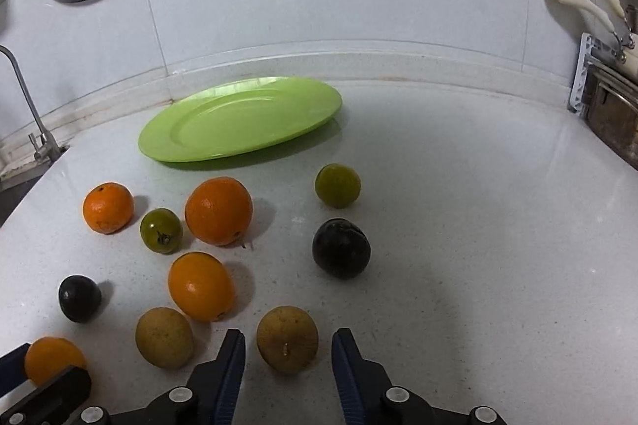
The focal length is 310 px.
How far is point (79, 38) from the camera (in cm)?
32.1
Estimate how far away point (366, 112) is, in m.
0.30
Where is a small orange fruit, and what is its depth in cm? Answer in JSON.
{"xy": [219, 208], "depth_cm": 16.0}
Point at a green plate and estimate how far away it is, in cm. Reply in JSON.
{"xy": [240, 117], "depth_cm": 30.9}
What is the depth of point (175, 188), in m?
0.24
